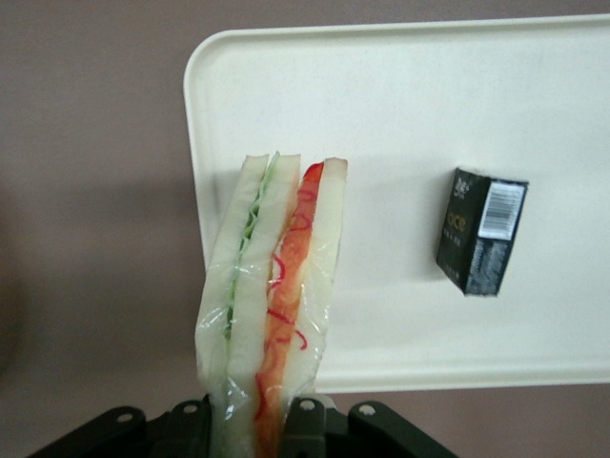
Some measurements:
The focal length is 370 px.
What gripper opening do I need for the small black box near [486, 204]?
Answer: 1.9 in
